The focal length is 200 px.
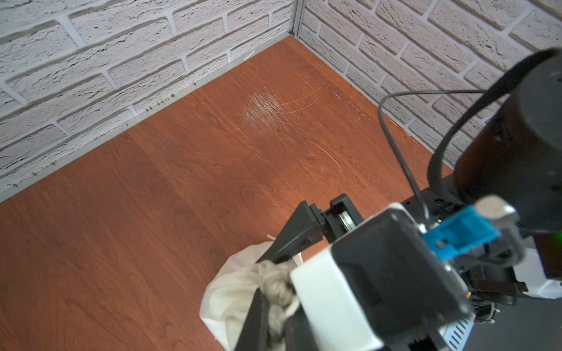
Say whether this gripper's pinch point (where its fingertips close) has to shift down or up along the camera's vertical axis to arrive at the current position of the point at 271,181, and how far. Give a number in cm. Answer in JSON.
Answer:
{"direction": "up", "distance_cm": 4.9}

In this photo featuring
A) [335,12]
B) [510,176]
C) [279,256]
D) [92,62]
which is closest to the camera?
[510,176]

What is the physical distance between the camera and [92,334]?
1.118 feet

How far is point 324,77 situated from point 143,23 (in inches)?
18.90

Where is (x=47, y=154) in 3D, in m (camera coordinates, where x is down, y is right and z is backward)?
(-0.056, -0.507, -0.436)

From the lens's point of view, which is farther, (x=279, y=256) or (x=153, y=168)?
(x=153, y=168)

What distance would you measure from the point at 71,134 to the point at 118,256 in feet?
0.939

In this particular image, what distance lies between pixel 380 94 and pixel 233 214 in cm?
58.0

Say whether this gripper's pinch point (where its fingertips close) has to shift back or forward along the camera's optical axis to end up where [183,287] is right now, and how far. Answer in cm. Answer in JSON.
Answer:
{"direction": "forward", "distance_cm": 28.6}

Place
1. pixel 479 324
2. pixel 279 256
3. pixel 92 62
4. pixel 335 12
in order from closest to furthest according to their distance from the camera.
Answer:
pixel 279 256 → pixel 92 62 → pixel 479 324 → pixel 335 12

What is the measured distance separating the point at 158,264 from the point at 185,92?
0.436 meters

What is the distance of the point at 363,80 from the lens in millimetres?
649

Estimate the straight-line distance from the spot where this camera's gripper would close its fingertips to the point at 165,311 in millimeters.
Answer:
382

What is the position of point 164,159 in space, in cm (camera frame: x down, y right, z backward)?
(-4.8, -26.8, -47.1)

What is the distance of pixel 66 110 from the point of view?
1.337 feet

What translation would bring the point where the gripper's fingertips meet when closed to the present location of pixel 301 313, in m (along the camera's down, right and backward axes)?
(-0.004, 0.009, 0.022)

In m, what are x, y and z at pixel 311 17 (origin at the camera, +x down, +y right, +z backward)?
(-0.507, 0.113, -0.649)

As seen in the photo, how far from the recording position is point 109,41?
384 mm

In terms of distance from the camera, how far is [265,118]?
1.799 ft

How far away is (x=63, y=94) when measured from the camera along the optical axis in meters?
0.388

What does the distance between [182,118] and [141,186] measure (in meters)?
0.190

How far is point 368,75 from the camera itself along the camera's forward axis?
2.057ft

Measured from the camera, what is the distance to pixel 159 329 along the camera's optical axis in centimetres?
35.4

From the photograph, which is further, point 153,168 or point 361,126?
point 361,126

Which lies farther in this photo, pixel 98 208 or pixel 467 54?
pixel 467 54

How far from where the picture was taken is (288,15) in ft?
2.205

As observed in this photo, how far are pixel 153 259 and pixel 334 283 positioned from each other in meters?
0.433
